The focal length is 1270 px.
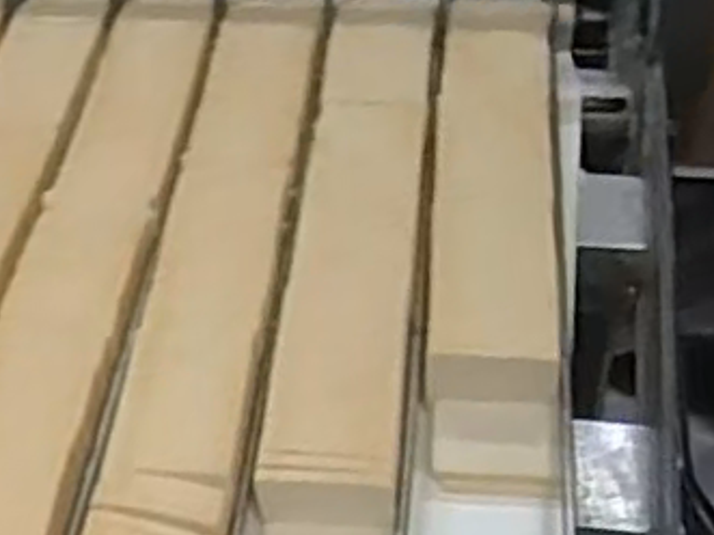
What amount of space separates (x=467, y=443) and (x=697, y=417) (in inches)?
54.24

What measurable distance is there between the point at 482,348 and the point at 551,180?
154 millimetres

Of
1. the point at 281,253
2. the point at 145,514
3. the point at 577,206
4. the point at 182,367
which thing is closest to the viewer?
the point at 145,514

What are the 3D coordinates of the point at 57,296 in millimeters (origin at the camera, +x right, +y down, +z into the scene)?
(-190, 18, 794)

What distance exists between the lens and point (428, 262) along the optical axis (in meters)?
0.81

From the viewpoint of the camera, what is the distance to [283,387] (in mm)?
733

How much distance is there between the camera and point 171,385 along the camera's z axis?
73.5cm

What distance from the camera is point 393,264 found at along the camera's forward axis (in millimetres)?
804

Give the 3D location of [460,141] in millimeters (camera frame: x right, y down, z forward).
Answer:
(70, -86, 886)

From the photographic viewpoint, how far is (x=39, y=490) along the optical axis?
0.69 m

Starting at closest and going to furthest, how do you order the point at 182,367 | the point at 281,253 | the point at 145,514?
the point at 145,514, the point at 182,367, the point at 281,253

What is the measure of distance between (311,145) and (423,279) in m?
0.15

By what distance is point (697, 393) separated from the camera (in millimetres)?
2053

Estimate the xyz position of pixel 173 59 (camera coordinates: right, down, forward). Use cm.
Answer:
(-14.1, -16.0, 98.0)

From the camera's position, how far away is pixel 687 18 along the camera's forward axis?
1.52 meters

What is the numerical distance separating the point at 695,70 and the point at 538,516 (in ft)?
3.05

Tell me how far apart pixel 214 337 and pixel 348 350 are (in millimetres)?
83

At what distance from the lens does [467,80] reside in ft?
3.07

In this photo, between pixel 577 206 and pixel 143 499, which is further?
pixel 577 206

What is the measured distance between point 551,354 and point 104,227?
307mm

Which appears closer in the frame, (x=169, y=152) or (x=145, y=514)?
(x=145, y=514)

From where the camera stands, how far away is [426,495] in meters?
0.73
